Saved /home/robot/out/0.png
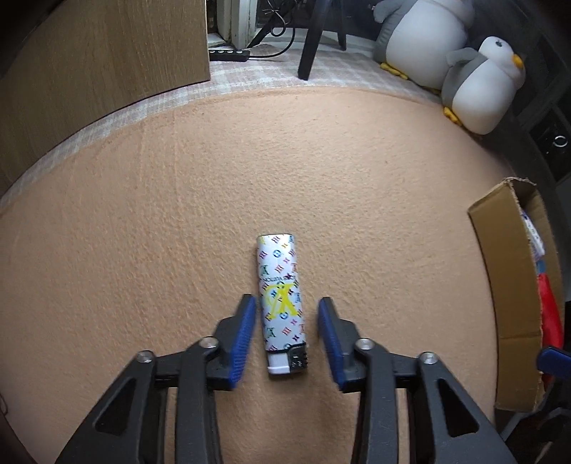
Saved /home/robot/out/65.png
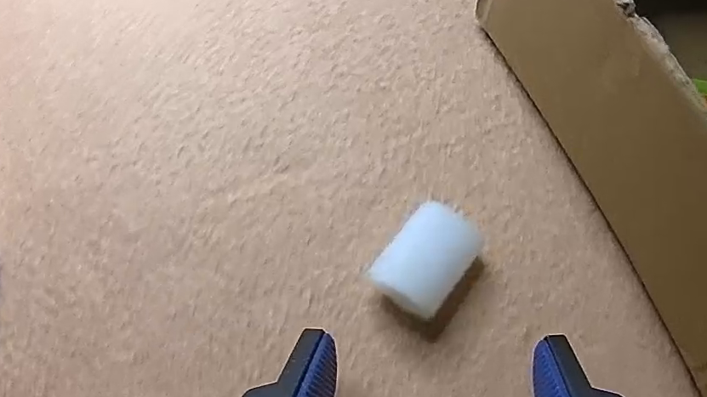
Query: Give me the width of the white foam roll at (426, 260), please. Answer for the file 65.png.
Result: 2.4 cm
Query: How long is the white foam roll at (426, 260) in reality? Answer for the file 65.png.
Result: 3.4 cm
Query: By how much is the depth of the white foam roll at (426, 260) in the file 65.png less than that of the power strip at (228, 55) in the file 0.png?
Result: 8.2 cm
